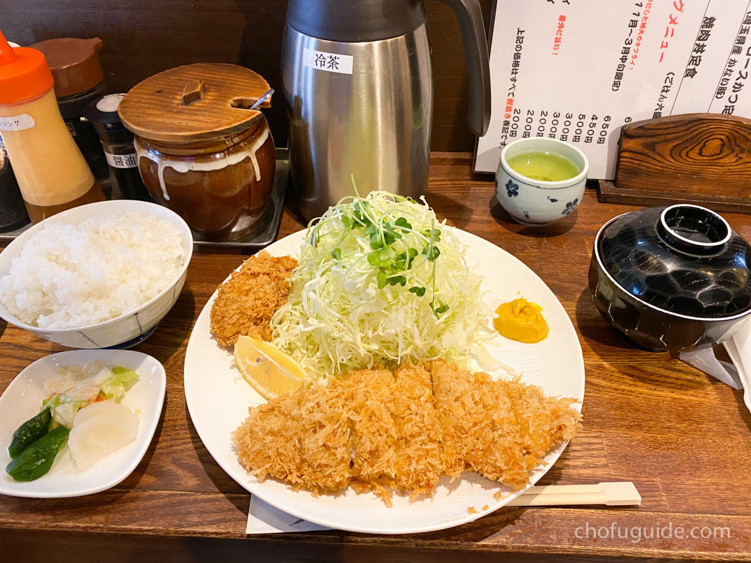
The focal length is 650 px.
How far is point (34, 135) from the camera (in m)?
0.511
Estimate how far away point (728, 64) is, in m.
0.532
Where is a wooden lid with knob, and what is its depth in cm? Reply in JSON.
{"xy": [194, 102], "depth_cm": 50.4}
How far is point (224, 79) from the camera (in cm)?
53.1
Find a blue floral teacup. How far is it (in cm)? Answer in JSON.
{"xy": [536, 191], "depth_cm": 53.6}
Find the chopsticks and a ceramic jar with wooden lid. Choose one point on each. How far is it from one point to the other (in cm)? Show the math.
Chopsticks: at (579, 495), depth ≈ 40.6 cm
Ceramic jar with wooden lid: at (203, 146), depth ≈ 49.6 cm
Difference across the image ≈ 35.4 cm
Depth difference = 49.6 − 40.6 = 9.0 cm
Distance = √(difference across the image² + depth difference²) = √(35.4² + 9.0²) = 36.5 cm
